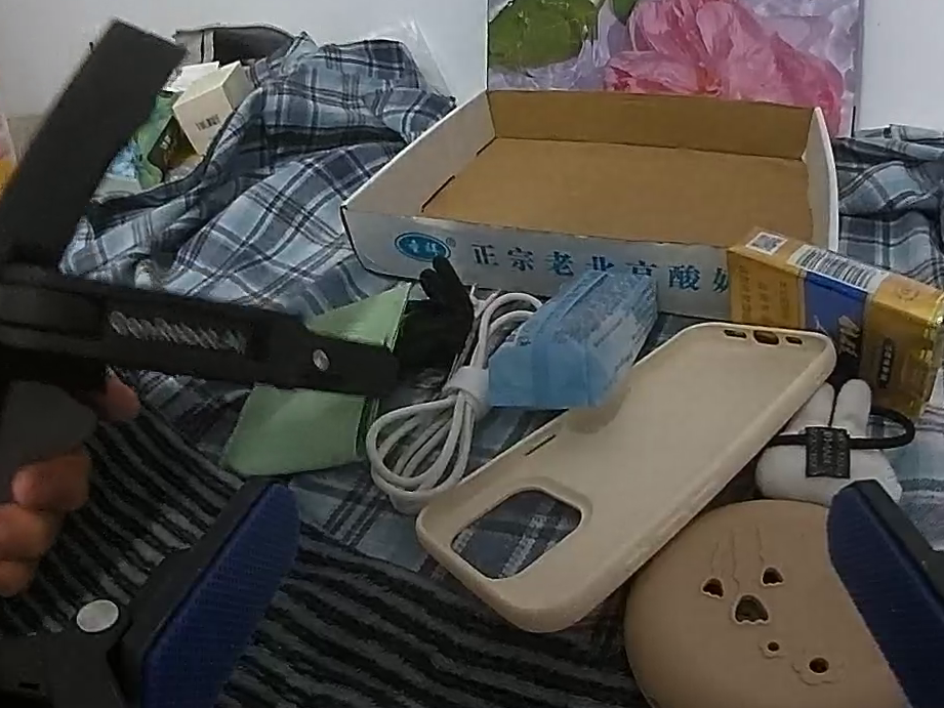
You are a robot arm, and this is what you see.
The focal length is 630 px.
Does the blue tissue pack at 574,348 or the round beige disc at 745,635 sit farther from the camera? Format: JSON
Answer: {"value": "blue tissue pack"}
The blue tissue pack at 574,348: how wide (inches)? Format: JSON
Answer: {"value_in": 1.6}
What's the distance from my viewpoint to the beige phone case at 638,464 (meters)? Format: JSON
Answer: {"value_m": 0.194}
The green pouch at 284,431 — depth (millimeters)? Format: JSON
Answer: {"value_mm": 219}
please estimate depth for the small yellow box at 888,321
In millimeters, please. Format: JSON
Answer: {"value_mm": 188}
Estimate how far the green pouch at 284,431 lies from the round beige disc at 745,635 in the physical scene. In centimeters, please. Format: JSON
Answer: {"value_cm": 17.5}
